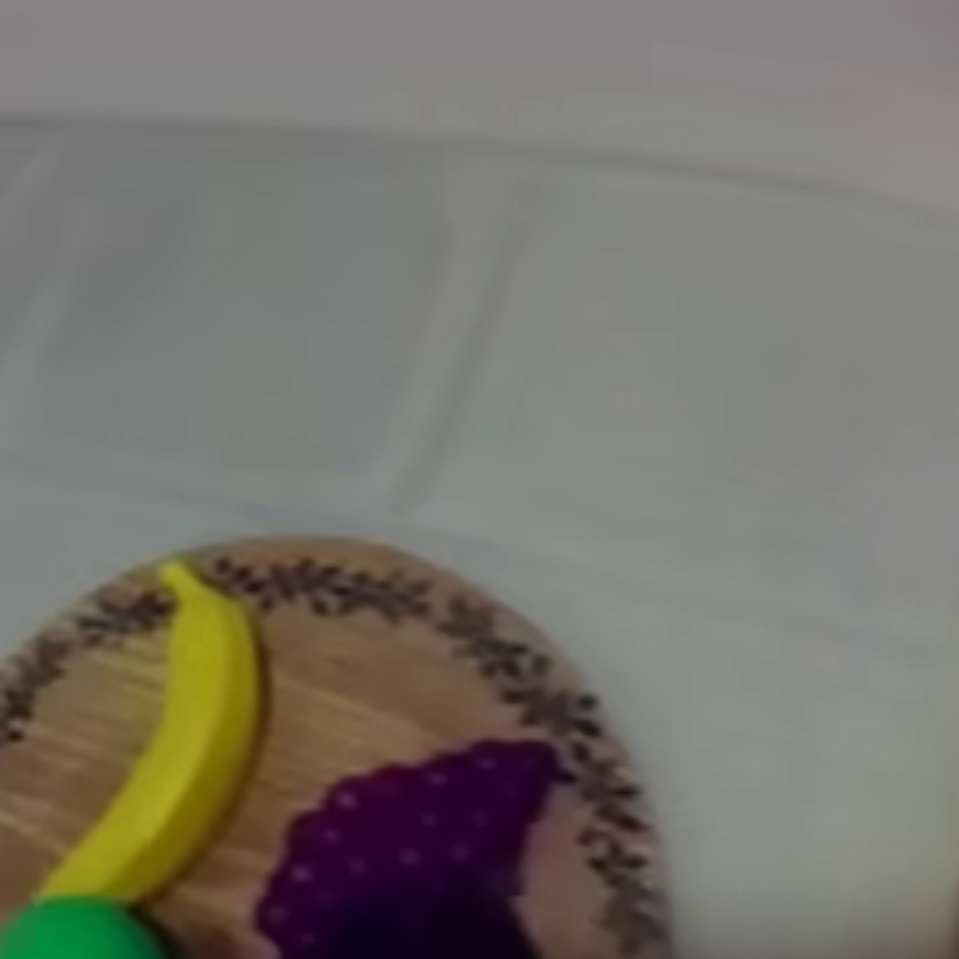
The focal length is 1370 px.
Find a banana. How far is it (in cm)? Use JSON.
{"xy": [176, 796], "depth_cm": 46.9}
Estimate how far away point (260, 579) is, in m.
0.527
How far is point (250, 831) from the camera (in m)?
0.494
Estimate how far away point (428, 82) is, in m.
0.599
